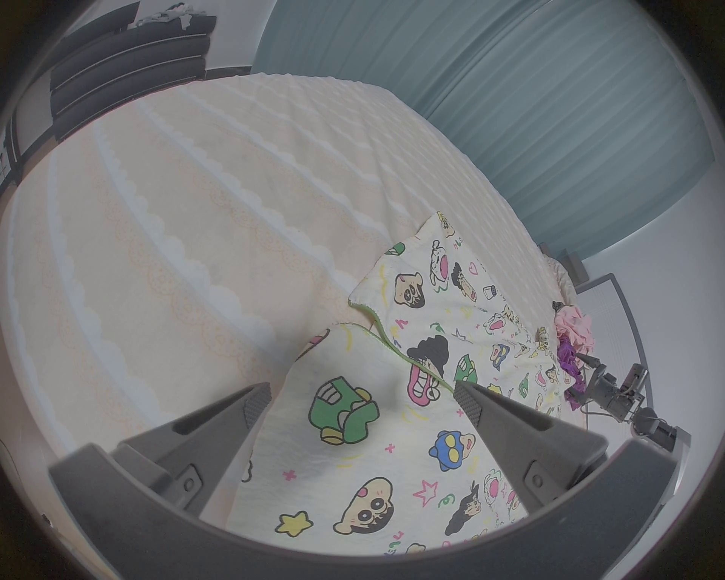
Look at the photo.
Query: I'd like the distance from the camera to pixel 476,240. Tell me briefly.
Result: 36.9 centimeters.
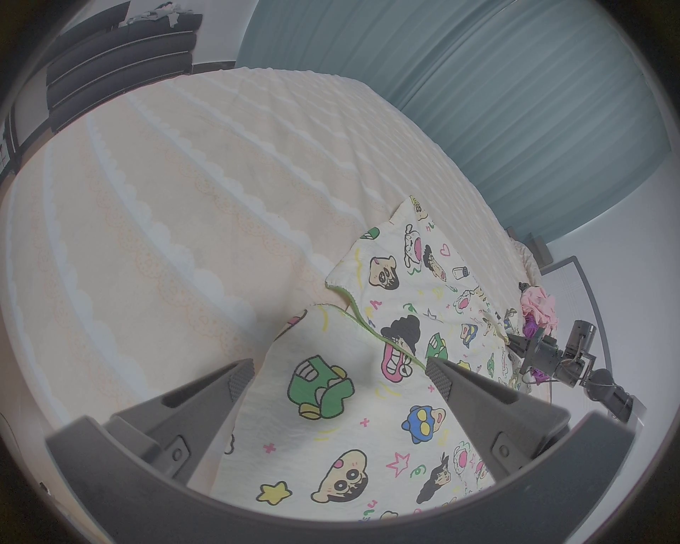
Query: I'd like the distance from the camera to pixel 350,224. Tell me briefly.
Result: 20.0 centimeters.
